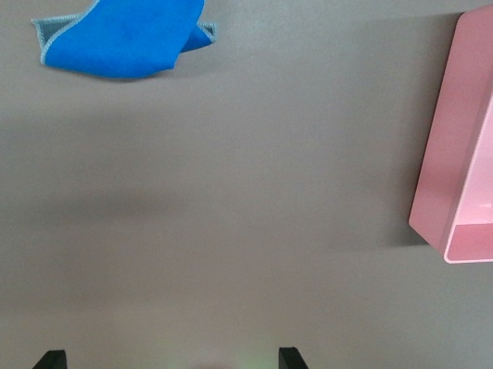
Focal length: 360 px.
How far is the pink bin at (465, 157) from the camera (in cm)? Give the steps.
True span ≈ 29.1 cm
Edges: (450, 45), (450, 263)
Span in the image = 263 - 45 = 218 px
Distance from the camera = focal length * true span / span in the image = 360 * 29.1 / 218 = 48.1 cm
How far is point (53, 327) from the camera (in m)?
0.62
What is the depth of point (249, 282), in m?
0.60
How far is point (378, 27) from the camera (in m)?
0.46
